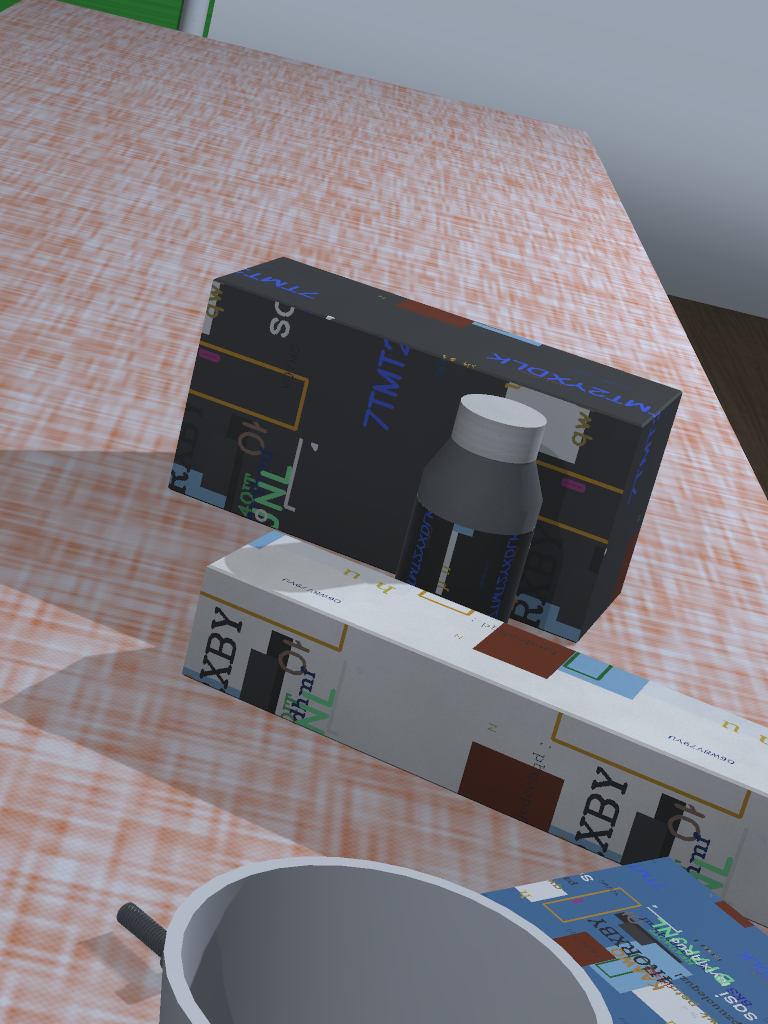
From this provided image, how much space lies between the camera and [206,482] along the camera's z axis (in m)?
0.764

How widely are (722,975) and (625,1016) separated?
3.9 cm

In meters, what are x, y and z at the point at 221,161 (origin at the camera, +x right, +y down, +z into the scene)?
(-0.114, -0.247, 1.383)

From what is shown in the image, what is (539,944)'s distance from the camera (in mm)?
370

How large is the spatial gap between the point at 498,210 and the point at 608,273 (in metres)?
0.146

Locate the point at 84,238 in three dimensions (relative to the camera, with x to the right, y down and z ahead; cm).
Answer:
(-16.7, -15.3, 109.7)

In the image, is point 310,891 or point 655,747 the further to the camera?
point 655,747

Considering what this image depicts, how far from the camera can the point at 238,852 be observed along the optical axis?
1.750 feet

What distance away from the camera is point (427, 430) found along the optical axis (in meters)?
0.726

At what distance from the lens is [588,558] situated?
0.716 metres

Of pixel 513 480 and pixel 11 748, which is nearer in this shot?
pixel 11 748

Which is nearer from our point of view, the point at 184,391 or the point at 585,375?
the point at 585,375

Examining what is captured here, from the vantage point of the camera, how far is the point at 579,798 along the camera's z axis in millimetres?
578

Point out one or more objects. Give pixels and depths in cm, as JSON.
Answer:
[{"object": "bottle", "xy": [477, 507], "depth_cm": 65.3}]

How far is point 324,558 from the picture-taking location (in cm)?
63.8

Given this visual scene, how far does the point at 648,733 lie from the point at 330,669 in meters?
0.099

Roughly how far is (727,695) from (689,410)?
0.375 m

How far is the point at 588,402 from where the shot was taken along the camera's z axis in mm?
706
